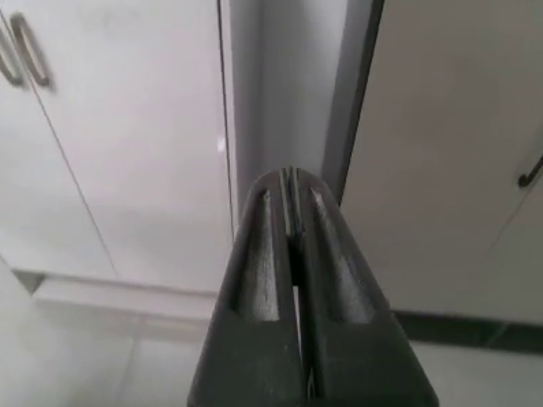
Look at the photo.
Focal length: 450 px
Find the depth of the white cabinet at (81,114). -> Looks like 71.5 cm.
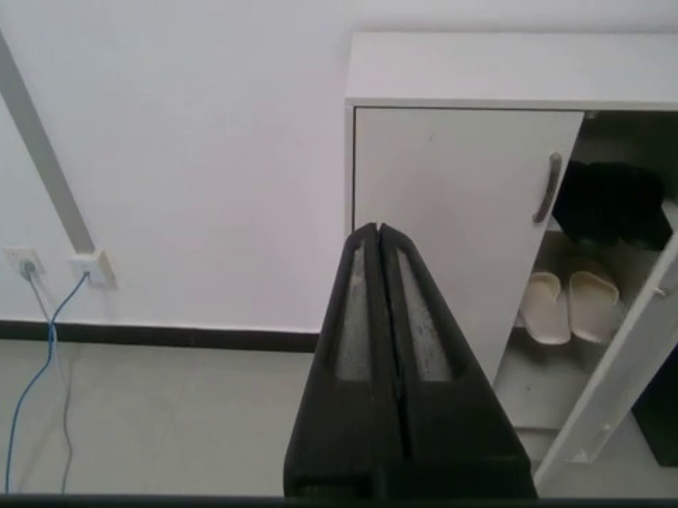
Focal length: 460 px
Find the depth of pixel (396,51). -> Looks like 67.9 cm.
